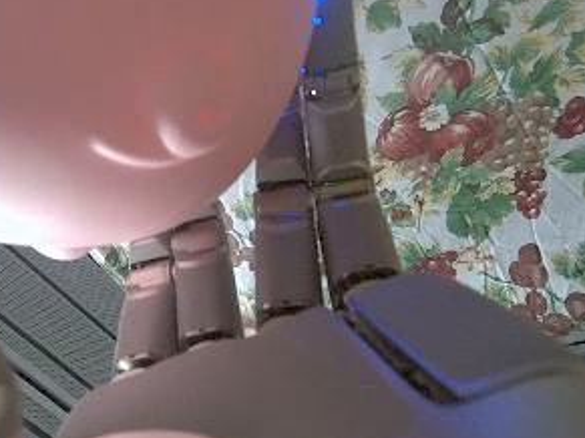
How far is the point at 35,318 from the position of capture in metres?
1.26

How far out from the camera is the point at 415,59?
0.54m

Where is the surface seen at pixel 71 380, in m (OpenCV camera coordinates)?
(-0.693, 0.471, 1.290)

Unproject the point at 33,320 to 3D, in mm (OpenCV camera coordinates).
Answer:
(-802, 292, 1251)

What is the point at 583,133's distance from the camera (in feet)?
1.95

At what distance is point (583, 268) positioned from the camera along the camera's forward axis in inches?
26.62

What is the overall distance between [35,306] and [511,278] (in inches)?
49.03

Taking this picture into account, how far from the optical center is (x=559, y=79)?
0.56m

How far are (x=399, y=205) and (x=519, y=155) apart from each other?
0.14 meters

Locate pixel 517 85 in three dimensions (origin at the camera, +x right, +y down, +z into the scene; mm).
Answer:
(234, -133, 562)

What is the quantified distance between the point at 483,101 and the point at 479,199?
0.400ft

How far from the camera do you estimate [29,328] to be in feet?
4.05

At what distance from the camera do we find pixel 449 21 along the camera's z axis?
521mm

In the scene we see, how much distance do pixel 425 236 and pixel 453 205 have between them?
51 mm

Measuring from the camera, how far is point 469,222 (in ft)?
2.15

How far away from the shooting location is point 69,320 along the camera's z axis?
134.4cm
